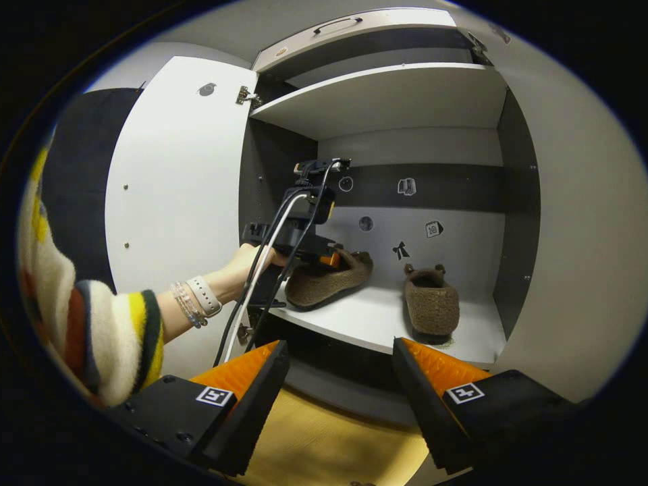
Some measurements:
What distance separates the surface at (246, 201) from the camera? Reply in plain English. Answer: 16.9 in or so.
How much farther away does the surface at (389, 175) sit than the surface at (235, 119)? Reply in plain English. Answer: Just about 4.9 in.
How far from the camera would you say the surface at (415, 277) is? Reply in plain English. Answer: Its depth is about 13.3 in.
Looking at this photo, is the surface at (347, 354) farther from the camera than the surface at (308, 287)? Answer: Yes.
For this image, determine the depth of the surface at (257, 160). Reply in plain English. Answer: About 17.3 in from the camera.
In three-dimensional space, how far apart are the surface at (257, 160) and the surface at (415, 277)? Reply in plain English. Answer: Looks like 16.8 in.
